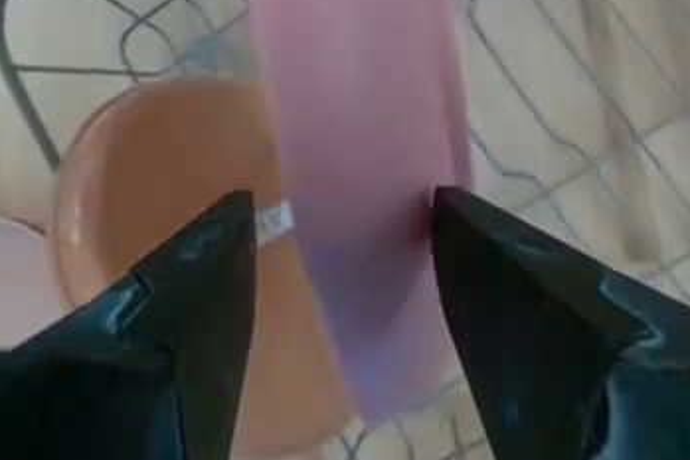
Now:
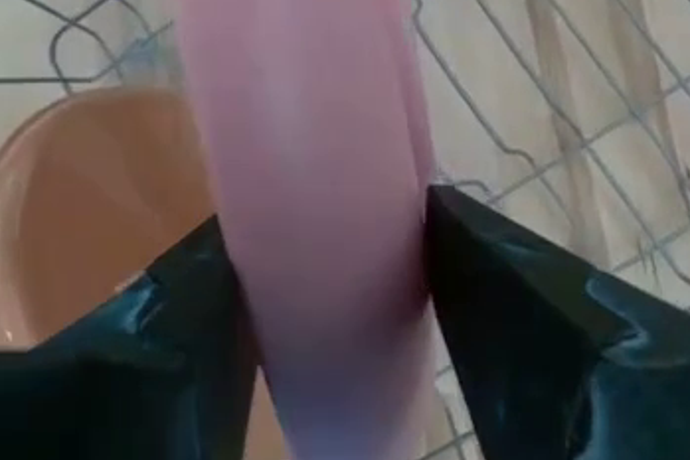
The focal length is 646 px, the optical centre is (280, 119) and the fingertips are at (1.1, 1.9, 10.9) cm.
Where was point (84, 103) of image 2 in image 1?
[154, 91]
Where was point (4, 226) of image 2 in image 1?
[85, 203]
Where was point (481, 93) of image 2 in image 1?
[534, 86]
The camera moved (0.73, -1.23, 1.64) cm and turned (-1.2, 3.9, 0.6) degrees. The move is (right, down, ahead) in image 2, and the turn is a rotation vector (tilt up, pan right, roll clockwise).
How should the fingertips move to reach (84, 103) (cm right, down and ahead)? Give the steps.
Match in image 1: (154, 91)
Lens distortion: small
Without the rotation = (154, 91) rotated by (1.2, -3.9, -0.6) degrees = (107, 78)
Disparity in y = 78 − 103 = -25 px
Pixels from centre = 78 − 119 = -41 px
Depth = (focal length × move down − pixels from centre × move ahead) / disparity = (646 × (-1.23) − (-41) × 1.64) / (-25) = (-794.58 − (-67.24)) / (-25) = -727.34 / (-25) = 29.1 cm
Right of the camera = (x − centre x) × depth / focal length = (84 − 280) × 29.1 / 646 = -8.8 cm
Down from the camera = (y − centre y) × depth / focal length = (103 − 119) × 29.1 / 646 = -0.7 cm
From the fingertips = (right, down, depth) − fingertips = (-8.8, -0.7, 29.1) − (1.1, 1.9, 10.9) = (-9.9, -2.6, 18.2) cm
Would the fingertips close on that exact spot? no
